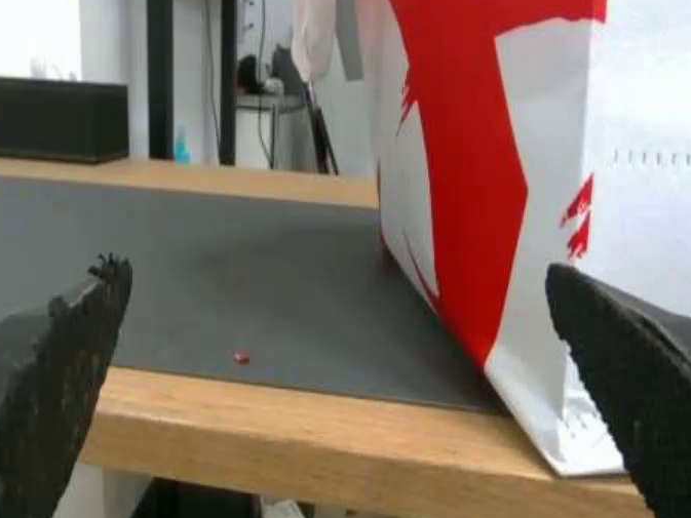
Q: Let me know the depth of pixel (509,254). Answer in mm.
A: 227
Q: Is it pixel (647,235) or pixel (401,41) that's farther from the camera?
A: pixel (401,41)
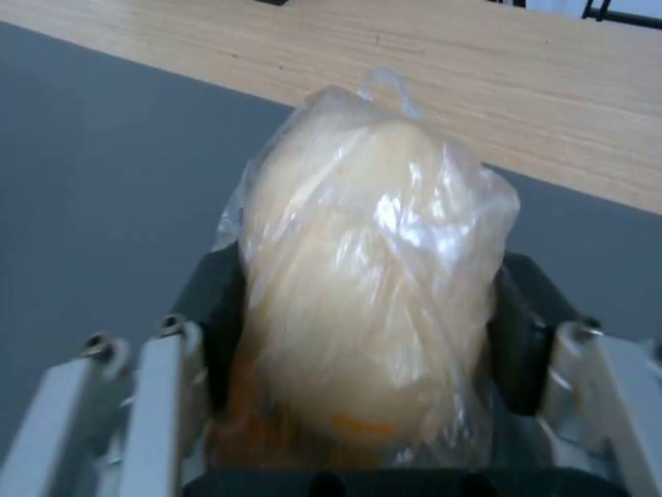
Q: Let me know the depth of pixel (329,38). Answer in mm.
A: 258
Q: Is it pixel (404,201) or pixel (96,202) that's farther from the camera?
A: pixel (96,202)
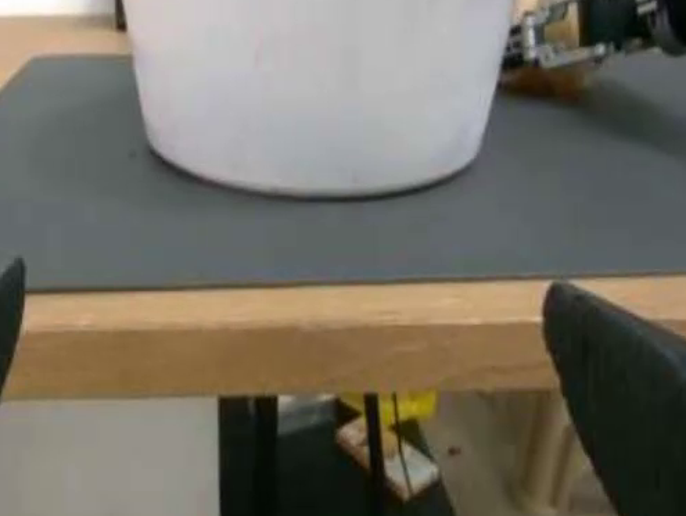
Q: Let me know the depth of pixel (426,418). Answer in mm.
A: 1659
Q: Is it pixel (125,114) or pixel (523,193) that's farther from the camera?
A: pixel (125,114)
